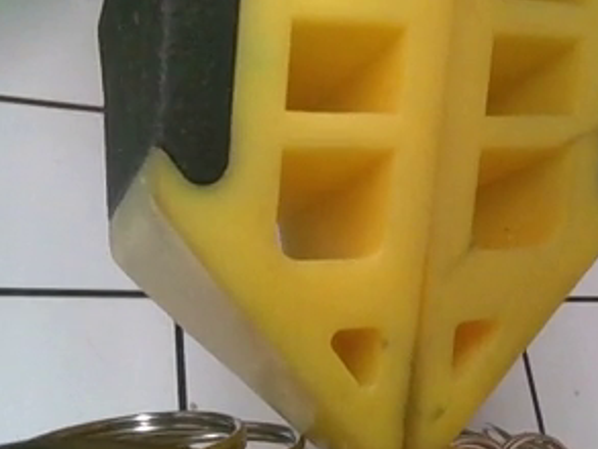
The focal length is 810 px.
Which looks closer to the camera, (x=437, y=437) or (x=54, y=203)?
(x=437, y=437)

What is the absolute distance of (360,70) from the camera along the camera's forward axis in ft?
0.249

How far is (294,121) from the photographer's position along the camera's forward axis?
69mm

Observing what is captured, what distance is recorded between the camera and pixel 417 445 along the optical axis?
0.261 ft

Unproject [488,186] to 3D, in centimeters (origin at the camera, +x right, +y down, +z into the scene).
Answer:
(2.1, -0.4, 8.8)

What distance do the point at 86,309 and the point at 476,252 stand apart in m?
0.322

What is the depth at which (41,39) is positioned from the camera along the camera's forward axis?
16.80 inches

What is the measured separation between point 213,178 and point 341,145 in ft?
0.038

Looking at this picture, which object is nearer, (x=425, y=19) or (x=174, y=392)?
(x=425, y=19)

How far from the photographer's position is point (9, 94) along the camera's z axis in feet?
1.337

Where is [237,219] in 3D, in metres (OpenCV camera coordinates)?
(-0.005, 0.000, 0.069)

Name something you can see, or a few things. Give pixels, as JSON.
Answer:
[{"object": "keyring", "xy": [172, 437]}]

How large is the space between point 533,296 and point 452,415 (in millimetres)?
14

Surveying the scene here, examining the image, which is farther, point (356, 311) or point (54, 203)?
point (54, 203)

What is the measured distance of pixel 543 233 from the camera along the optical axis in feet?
0.266

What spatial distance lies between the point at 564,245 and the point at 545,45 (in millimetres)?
20

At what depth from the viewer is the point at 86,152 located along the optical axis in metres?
0.409

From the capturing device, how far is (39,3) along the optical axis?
0.436 m
